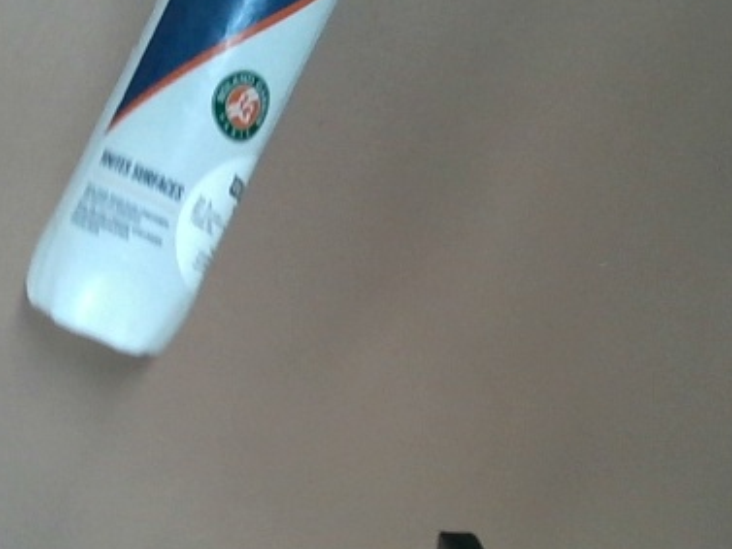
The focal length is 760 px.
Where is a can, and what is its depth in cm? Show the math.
Position in the image: (185, 129)
Endpoints: (122, 75), (265, 145)
Apparent size = √((265 − 122)² + (145 − 75)²) = 159 px
True size ≈ 6.9 cm
Distance from the camera = focal length × true size ÷ apparent size = 760 × 6.9 ÷ 159 = 33.0 cm
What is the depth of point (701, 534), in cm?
53.5
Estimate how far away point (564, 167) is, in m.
0.459
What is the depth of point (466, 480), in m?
0.471
